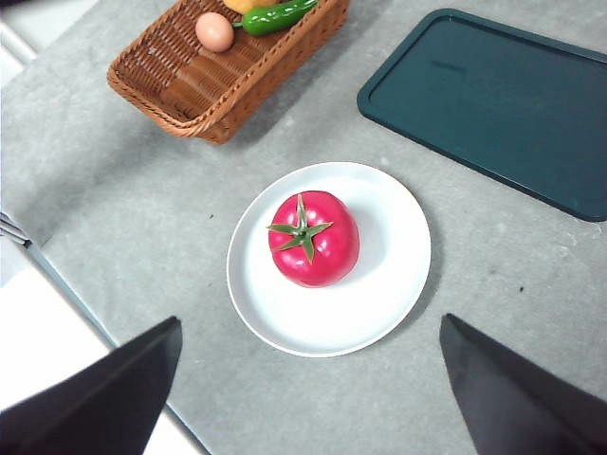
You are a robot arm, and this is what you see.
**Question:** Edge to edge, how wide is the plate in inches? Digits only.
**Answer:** 7.3

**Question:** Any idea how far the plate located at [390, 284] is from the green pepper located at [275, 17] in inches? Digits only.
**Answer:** 13.7

